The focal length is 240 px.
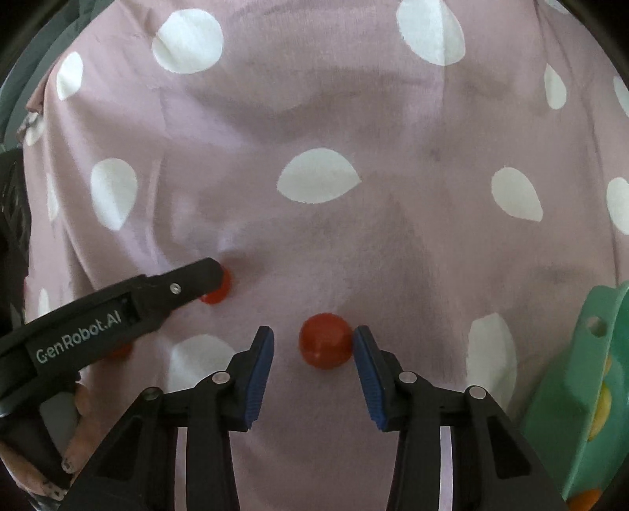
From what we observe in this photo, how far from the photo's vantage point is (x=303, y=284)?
16.0cm

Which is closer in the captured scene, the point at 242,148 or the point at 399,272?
the point at 399,272

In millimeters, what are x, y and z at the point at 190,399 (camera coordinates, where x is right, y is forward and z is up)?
(-41, 65, -43)

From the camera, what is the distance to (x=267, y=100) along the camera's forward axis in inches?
6.15

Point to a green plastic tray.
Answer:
(578, 397)

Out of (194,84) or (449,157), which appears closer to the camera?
(194,84)

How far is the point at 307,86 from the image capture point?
15.0 cm

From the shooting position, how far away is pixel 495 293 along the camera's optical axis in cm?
12.1

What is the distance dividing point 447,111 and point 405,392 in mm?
220

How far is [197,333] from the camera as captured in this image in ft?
0.533

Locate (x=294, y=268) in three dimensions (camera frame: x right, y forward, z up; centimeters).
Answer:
(-1.3, 16.4, 0.1)

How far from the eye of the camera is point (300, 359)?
140mm

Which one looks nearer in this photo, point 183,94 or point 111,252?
point 183,94

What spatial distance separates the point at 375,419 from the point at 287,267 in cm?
11.5

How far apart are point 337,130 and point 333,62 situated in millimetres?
61

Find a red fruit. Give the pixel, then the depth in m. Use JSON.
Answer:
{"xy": [324, 340], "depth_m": 0.114}

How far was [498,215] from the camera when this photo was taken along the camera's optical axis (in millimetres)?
169

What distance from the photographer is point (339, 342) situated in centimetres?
11.4

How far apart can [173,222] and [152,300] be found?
0.114 metres
